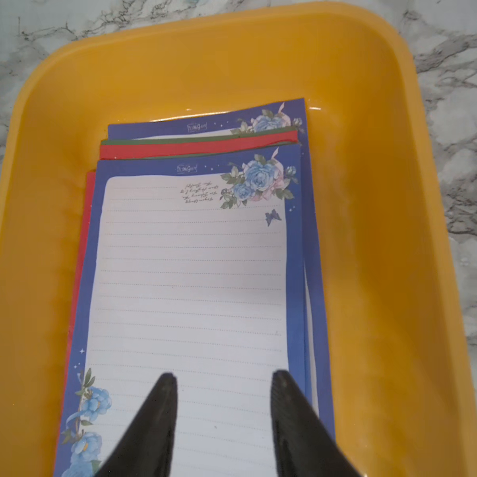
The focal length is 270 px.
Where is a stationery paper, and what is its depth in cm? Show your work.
Location: (192, 297)
Edge pixels: (77, 310), (304, 310)
Span in pixels = 304 - 77 = 227 px
Physical span ~ 16.3 cm
Depth = focal length * physical span / span in pixels = 270 * 16.3 / 227 = 19.4 cm
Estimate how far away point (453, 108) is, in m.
0.204
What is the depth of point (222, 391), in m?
0.180
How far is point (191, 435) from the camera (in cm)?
17.9
